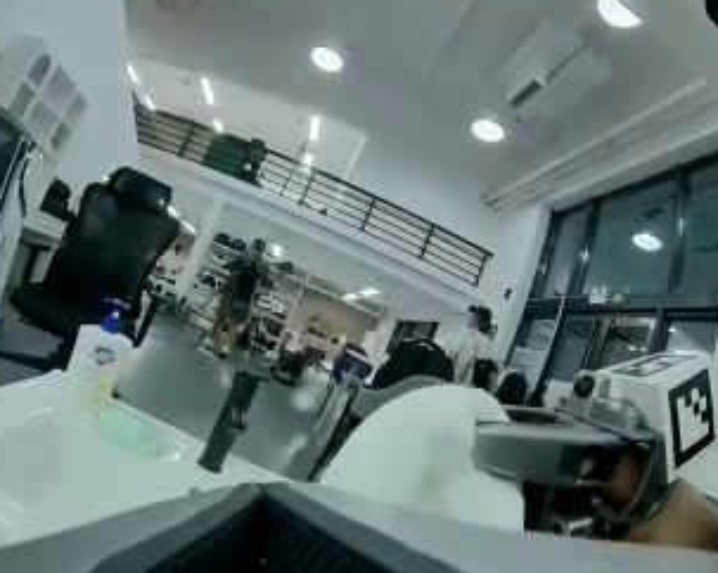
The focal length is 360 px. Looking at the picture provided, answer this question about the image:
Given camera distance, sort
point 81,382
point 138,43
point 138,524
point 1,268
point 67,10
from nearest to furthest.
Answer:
point 138,524 → point 81,382 → point 1,268 → point 67,10 → point 138,43

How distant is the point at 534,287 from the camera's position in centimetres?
666.1

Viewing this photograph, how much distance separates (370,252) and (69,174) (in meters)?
5.256

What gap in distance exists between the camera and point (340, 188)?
7.117 m

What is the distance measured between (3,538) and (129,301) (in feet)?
5.046

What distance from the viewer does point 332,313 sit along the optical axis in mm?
7065

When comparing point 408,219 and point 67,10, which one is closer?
point 67,10

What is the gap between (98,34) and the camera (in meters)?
2.463

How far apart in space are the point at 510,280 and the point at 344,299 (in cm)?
316.7

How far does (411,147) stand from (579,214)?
3419 mm

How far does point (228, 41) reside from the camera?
605.0 centimetres

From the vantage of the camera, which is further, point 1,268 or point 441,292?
point 441,292

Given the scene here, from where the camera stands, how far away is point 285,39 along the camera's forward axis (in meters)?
6.224

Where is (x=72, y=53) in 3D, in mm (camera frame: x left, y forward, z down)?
(2395, 2221, -2206)

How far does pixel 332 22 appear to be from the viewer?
5.787 meters

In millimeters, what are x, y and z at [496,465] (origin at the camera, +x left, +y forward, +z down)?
(-80, 189, 97)

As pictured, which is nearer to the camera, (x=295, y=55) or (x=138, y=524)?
(x=138, y=524)

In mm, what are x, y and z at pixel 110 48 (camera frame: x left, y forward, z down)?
(2388, 2739, -2576)

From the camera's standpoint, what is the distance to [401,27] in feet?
18.348

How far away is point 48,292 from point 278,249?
5.590 m

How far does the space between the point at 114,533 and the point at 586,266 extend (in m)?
6.745

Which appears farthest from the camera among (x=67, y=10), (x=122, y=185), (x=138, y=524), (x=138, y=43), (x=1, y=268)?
(x=138, y=43)

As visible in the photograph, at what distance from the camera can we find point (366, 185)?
7.261m
